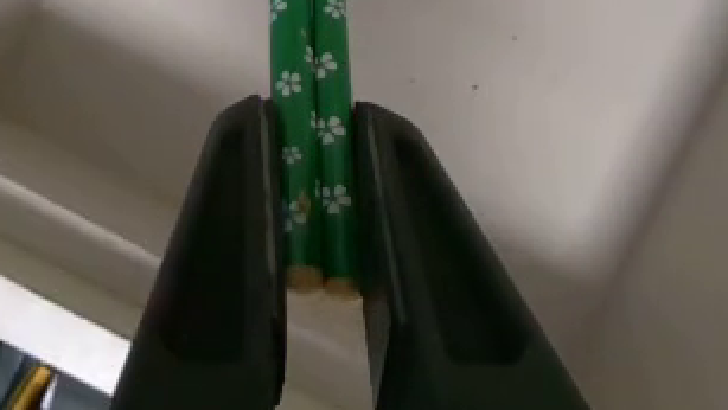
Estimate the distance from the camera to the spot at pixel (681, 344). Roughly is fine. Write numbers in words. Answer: Thirty-two centimetres.
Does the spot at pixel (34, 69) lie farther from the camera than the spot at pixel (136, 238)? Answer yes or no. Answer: Yes.
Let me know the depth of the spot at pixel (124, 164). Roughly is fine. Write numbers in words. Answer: Thirty-eight centimetres.
